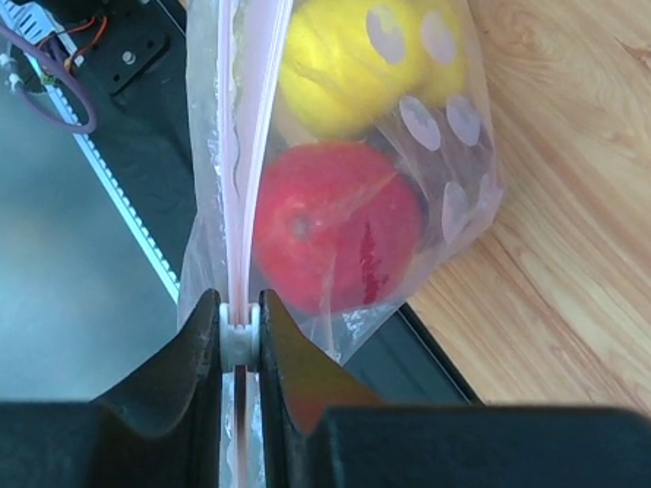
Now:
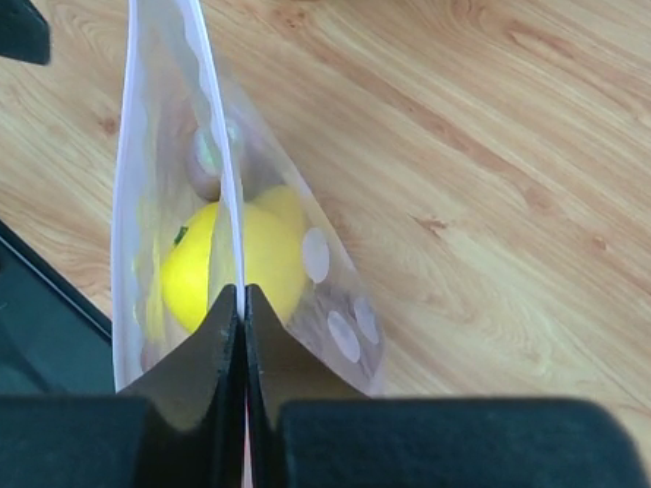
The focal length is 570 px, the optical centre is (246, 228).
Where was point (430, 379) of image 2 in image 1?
[588, 221]
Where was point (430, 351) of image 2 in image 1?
[600, 194]
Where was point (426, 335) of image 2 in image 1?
[600, 176]
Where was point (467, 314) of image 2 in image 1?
out of view
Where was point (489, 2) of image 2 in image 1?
out of view
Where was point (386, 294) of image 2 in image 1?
[563, 124]
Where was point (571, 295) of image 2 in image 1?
out of view
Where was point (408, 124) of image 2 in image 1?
out of view
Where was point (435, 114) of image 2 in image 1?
out of view
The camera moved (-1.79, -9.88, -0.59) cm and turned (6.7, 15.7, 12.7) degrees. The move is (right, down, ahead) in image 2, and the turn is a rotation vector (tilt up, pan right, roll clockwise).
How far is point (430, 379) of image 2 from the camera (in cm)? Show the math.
Same point in image 1: (588, 221)
Lens distortion: small
With the camera's turn undone = (588, 221) rotated by (-6.7, -15.7, -12.7) degrees = (401, 234)
Disparity in y = 234 - 379 = -145 px
Pixels from centre = 234 - 228 = 6 px
Depth = (focal length * move down - pixels from centre * move ahead) / disparity = (570 * (-9.88) - 6 * (-0.59)) / (-145) = (-5631.6 - (-3.54)) / (-145) = -5628.06 / (-145) = 38.8 cm
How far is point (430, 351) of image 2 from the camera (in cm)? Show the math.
Same point in image 1: (600, 194)
Lens distortion: small
With the camera's turn undone = (600, 194) rotated by (-6.7, -15.7, -12.7) degrees = (404, 209)
Disparity in y = 209 - 351 = -142 px
Pixels from centre = 209 - 228 = -19 px
Depth = (focal length * move down - pixels from centre * move ahead) / disparity = (570 * (-9.88) - (-19) * (-0.59)) / (-142) = (-5631.6 - 11.21) / (-142) = -5642.81 / (-142) = 39.7 cm
